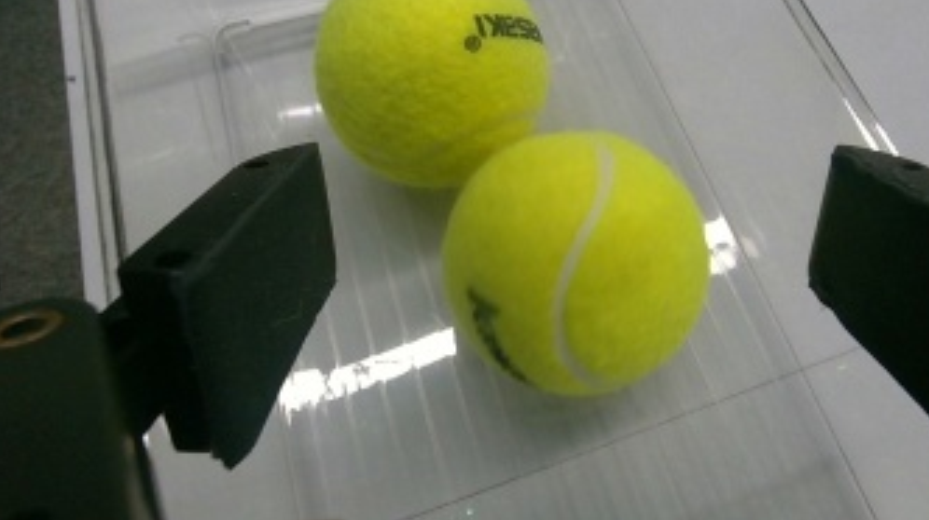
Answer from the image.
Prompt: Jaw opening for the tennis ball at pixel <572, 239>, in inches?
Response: Just about 2.5 inches.

